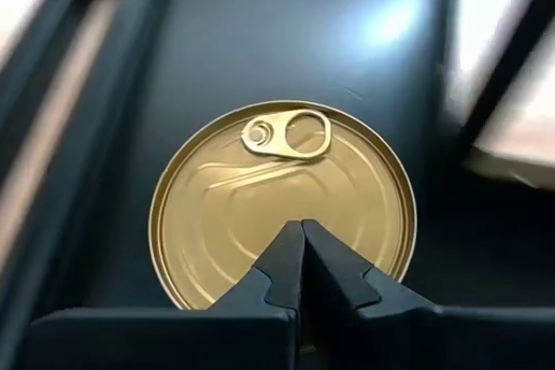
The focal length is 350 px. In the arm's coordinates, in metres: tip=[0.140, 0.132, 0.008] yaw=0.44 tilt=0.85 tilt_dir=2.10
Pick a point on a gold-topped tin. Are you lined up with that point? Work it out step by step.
Gold-topped tin: pixel (284, 202)
Where the gripper would land if it went straight down: (306, 252)
Error right in the picture ~ -0.007 m
Error up in the picture ~ 0.013 m
Picture right, in the arm's axes = (cos(yaw), sin(yaw)) = (cos(0.44), sin(0.44)) = (0.905, 0.426)
Picture up, in the arm's axes = (-sin(yaw), cos(yaw)) = (-0.426, 0.905)
Move = error right * picture right + error up * picture up = -0.007 * (0.905, 0.426) + 0.013 * (-0.426, 0.905) = (-0.012, 0.009) m
Goal = tip + move = (0.140, 0.132) + (-0.012, 0.009) = (0.128, 0.141) m
Distance to move = sqrt((-0.012)**2 + 0.009**2) = 0.015 m
Lined up (within 0.02 m)? 0.015 < 0.02, so yes
